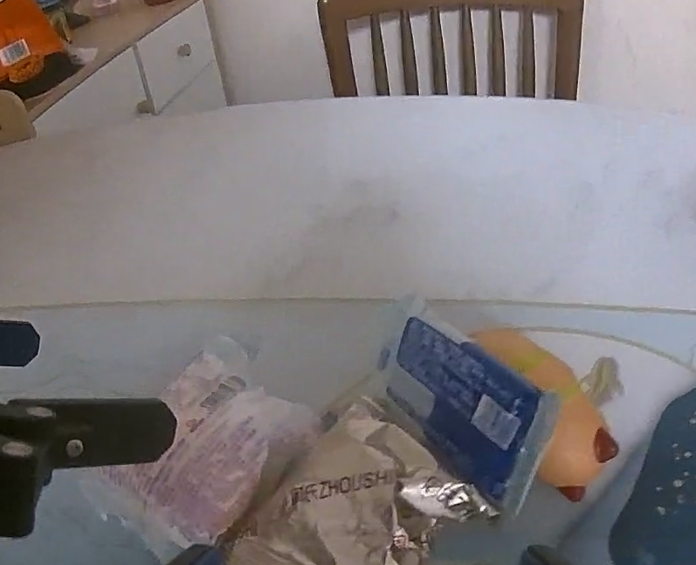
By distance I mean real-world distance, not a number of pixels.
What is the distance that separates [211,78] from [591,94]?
2.394 ft

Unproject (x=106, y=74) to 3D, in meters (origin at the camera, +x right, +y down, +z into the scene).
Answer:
(-0.346, -0.312, 0.866)

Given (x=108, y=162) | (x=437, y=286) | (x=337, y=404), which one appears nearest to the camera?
(x=337, y=404)

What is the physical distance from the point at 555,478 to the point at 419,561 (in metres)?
0.066

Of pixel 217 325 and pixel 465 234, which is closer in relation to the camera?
pixel 217 325

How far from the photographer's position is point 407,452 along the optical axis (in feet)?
0.760

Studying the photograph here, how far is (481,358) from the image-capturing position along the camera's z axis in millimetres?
233

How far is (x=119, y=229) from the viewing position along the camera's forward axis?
48.3 centimetres

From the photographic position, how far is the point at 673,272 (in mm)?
359

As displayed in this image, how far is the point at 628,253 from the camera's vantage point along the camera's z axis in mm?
378

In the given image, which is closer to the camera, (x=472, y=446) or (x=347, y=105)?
(x=472, y=446)

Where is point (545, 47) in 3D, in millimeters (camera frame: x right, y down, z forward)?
(350, -442, 1102)

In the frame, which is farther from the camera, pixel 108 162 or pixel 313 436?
pixel 108 162

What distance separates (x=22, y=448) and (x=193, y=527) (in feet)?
0.396

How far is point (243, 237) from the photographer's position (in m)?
0.443

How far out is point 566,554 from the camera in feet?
0.752

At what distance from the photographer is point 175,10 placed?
3.506 feet

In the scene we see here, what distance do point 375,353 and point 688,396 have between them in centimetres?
16.2

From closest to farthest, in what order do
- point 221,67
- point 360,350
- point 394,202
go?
1. point 360,350
2. point 394,202
3. point 221,67

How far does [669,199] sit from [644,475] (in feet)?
0.807

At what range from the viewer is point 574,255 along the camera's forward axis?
0.382 metres

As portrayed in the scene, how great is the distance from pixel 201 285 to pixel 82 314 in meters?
0.082

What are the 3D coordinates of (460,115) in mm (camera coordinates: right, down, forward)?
(97, -150, 557)
